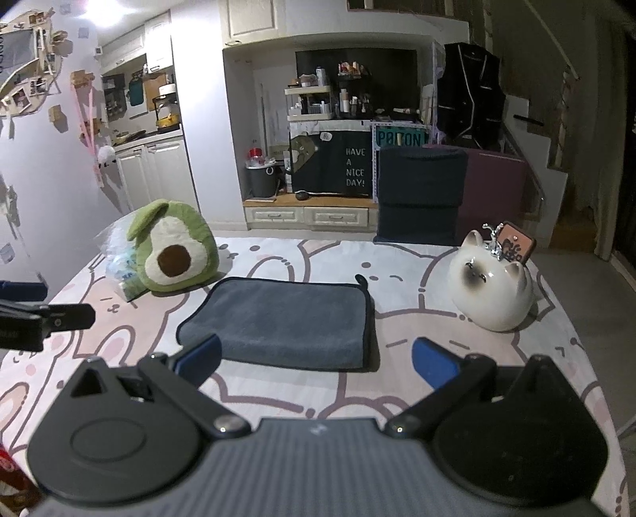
<question>Need the closer of pixel (136, 142) and pixel (448, 400) to the camera. Return JSON.</question>
<answer>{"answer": "pixel (448, 400)"}</answer>
<question>Depth of pixel (510, 167) from the viewer? (Unit: feet) Return JSON.</question>
<answer>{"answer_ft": 4.9}</answer>
<question>Could you work out the distance between pixel (370, 77) and pixel (78, 185)? (Unit: feet) Return JSON.</question>
<answer>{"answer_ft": 6.3}</answer>
<question>What's the distance from my viewpoint to pixel (78, 185)? (Unit: feet) Return JSON.</question>
<answer>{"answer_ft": 2.8}</answer>
<question>How far do you reckon pixel (225, 80) is from pixel (147, 65)? (Unit: feet) Return JSON.</question>
<answer>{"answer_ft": 2.7}</answer>
<question>For this image, determine the depth of pixel (370, 77). (Unit: feet) Return JSON.</question>
<answer>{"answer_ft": 5.9}</answer>
<question>How far does pixel (147, 65) lie from the point of view of this shot? (Unit: feet) Return JSON.</question>
<answer>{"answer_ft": 5.5}</answer>
